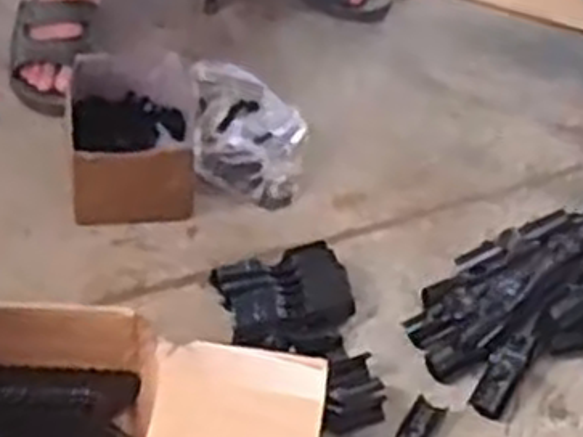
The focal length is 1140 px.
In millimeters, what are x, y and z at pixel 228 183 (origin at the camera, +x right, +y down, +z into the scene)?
(-72, -40, 1314)

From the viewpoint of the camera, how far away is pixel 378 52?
1535mm

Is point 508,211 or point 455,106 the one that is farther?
point 455,106

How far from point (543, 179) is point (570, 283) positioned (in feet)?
0.778

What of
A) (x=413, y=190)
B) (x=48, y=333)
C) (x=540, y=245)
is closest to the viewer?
(x=48, y=333)

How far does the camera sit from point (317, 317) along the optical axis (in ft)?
3.824

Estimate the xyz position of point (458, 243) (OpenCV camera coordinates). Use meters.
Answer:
(0.186, 0.028, 1.270)

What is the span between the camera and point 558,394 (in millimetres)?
1145

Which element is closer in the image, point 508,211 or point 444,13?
point 508,211

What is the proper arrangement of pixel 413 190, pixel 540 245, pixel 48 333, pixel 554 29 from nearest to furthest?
pixel 48 333 < pixel 540 245 < pixel 413 190 < pixel 554 29

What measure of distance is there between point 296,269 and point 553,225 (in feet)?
0.929

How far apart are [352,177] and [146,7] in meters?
0.408

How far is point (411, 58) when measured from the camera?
1.532 m

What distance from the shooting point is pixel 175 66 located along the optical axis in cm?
139.9

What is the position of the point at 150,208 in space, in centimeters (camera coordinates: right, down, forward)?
(-15.5, -1.2, 126.2)

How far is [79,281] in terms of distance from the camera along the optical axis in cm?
123.0

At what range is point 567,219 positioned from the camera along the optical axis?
1.226m

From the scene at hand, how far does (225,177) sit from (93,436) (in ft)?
1.211

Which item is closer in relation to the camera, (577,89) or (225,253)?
(225,253)

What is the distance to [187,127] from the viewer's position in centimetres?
137.8

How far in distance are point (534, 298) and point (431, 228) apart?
0.171m

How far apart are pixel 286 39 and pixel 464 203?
394mm

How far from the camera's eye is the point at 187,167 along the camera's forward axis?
124.6cm
